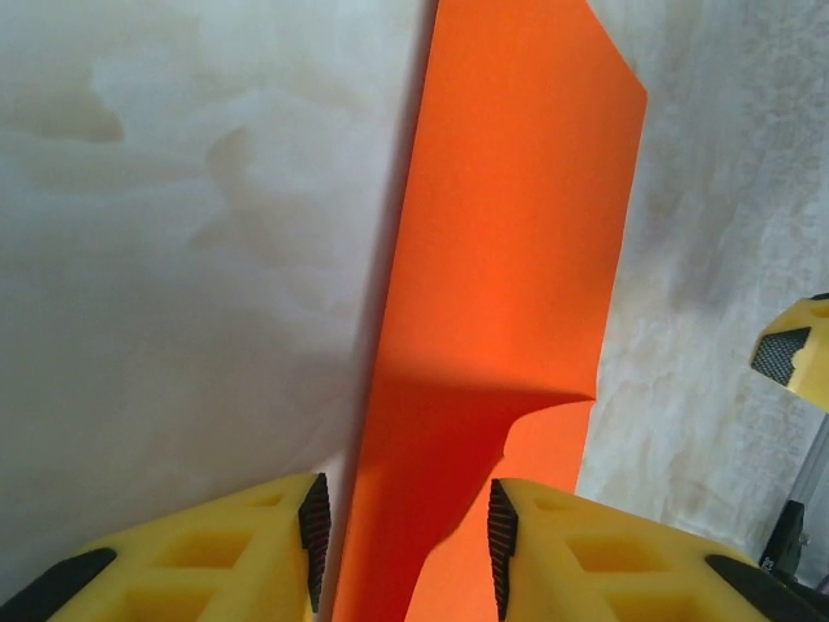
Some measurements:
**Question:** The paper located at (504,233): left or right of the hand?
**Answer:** That's right.

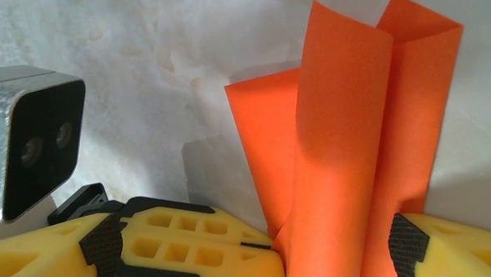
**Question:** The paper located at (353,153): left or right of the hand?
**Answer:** That's right.

